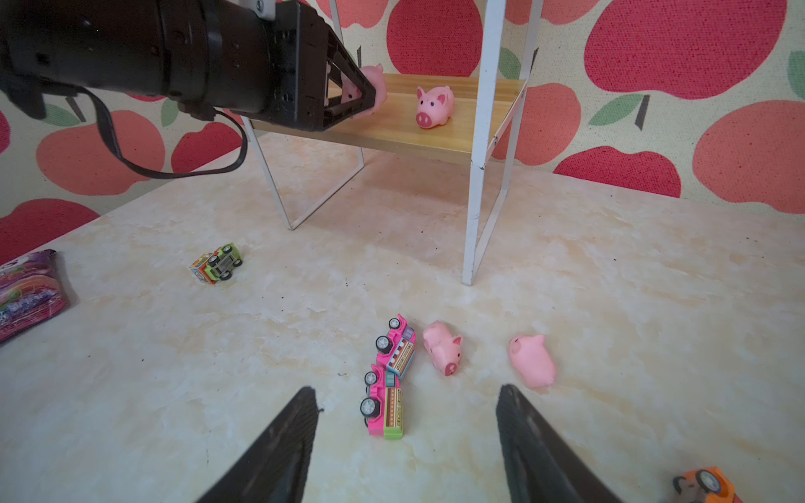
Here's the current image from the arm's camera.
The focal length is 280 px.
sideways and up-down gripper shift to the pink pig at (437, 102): Right: 2.9 cm, up: 8.0 cm
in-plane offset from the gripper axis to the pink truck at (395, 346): Left: 1.0 cm, down: 11.3 cm
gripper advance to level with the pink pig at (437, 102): 22.6 cm
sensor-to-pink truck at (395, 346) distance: 26.6 cm
